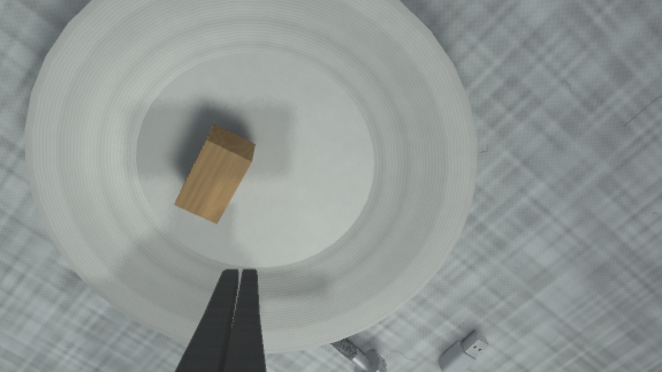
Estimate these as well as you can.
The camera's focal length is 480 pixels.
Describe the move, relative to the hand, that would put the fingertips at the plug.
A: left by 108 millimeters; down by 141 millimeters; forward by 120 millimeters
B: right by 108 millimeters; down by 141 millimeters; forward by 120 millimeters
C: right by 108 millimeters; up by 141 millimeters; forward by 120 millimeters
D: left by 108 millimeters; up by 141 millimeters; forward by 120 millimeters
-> B: right by 108 millimeters; down by 141 millimeters; forward by 120 millimeters
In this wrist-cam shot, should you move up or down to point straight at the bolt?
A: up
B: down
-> B: down
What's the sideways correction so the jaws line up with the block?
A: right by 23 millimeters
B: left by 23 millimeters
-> B: left by 23 millimeters
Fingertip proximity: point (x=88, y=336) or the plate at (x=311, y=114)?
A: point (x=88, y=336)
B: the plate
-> B: the plate
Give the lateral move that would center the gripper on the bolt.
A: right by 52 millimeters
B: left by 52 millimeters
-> A: right by 52 millimeters
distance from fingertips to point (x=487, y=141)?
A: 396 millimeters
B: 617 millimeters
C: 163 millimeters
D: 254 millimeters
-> C: 163 millimeters
